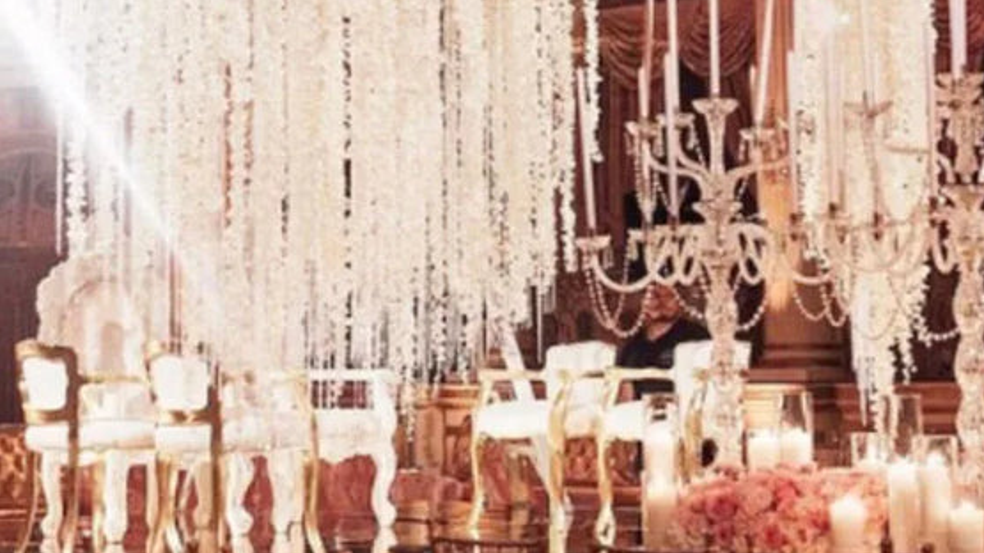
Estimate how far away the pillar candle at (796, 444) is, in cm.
755.5
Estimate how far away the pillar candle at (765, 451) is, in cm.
750.0
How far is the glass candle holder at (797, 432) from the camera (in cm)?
756.6
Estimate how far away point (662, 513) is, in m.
7.453
